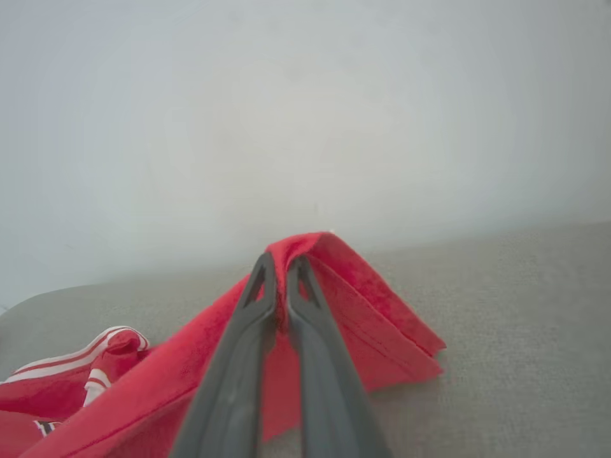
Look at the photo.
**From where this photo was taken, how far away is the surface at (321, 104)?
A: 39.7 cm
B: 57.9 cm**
A

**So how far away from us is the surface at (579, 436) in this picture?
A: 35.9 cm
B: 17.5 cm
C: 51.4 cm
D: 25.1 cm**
B

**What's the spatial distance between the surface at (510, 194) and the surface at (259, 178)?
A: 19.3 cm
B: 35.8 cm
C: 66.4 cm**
B

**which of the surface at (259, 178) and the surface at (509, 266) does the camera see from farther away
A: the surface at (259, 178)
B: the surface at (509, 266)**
A

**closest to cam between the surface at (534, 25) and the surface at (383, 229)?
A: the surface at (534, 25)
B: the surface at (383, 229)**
A

